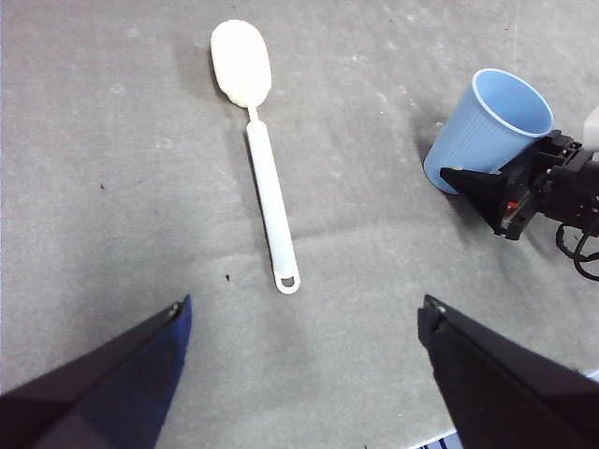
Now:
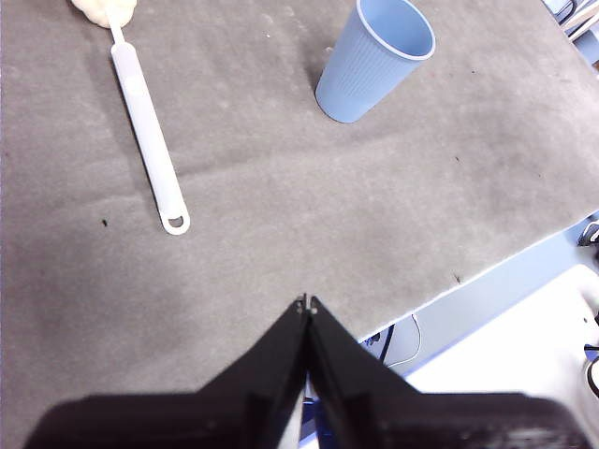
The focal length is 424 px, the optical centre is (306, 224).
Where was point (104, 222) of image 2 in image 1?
[227, 277]
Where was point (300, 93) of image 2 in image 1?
[409, 165]
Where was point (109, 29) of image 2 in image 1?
[246, 108]
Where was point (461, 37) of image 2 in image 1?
[580, 112]
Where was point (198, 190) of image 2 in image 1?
[309, 253]
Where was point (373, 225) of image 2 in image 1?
[481, 302]
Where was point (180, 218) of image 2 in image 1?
[291, 278]
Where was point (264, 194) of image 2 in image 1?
[369, 261]
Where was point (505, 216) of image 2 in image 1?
out of view
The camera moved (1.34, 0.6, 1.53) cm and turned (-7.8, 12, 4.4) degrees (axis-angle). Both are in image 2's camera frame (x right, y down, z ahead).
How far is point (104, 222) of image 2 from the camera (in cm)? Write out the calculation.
In image 1: (227, 277)
Lens distortion: small
With the camera's turn undone = (227, 277) rotated by (7.8, -12, -4.4) degrees = (133, 230)
Disparity in x = 133 - 104 = 29 px
Pixels from centre = 133 - 306 = -173 px
Depth = (focal length * move right - pixels from centre * move ahead) / disparity = (424 * 1.34 - (-173) * 1.53) / 29 = (568.16 - (-264.69)) / 29 = 832.85 / 29 = 28.7 cm
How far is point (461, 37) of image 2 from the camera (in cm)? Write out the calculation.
In image 1: (580, 112)
Lens distortion: small
With the camera's turn undone = (580, 112) rotated by (7.8, -12, -4.4) degrees = (466, 46)
Disparity in y = 46 - 37 = 9 px, too small to triangulate
Estimated depth ~ 64.7 cm
